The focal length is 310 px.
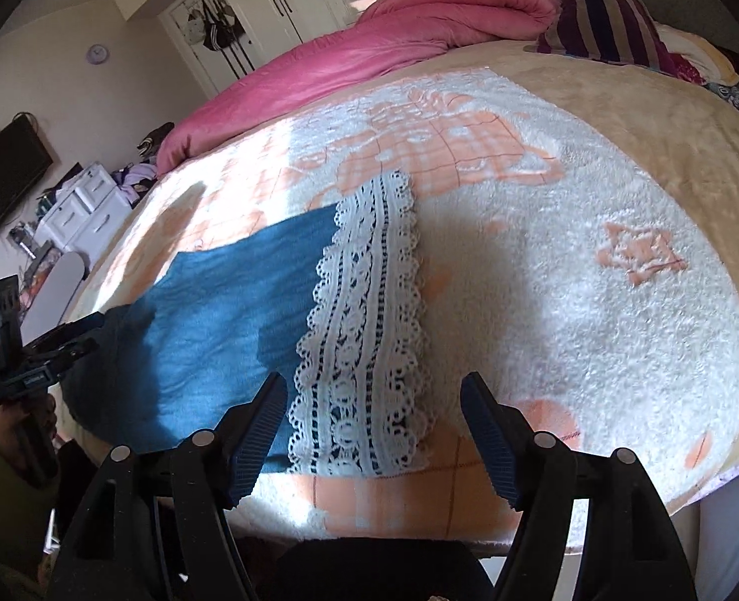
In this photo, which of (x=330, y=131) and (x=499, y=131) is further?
(x=330, y=131)

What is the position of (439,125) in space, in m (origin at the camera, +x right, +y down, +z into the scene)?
(0.084, -0.210, 0.320)

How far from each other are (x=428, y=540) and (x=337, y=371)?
10.2 centimetres

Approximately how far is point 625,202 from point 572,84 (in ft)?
1.183

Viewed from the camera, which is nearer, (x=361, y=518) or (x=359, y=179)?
(x=361, y=518)

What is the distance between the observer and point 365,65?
68.9cm

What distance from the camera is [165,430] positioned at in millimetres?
184

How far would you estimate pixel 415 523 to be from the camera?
12.1 cm

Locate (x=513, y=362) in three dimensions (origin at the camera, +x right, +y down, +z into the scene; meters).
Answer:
(0.069, 0.030, 0.134)

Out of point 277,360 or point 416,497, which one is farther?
point 277,360

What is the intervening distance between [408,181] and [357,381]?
172mm

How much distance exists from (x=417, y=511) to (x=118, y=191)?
215.4 cm

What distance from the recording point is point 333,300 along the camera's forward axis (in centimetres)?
17.8

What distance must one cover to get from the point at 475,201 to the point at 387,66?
78.6 centimetres

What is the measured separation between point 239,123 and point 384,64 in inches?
18.62

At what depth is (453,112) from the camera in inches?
13.03

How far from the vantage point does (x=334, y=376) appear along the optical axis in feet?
0.475

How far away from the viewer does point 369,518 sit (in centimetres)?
13.0

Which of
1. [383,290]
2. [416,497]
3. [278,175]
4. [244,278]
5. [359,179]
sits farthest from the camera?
[278,175]

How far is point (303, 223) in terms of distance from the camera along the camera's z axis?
10.40 inches

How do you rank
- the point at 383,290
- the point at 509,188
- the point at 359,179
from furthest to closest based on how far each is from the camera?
the point at 359,179 → the point at 509,188 → the point at 383,290

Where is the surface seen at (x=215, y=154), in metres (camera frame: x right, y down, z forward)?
(-0.431, -0.409, 0.709)

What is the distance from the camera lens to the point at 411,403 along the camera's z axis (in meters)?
0.123
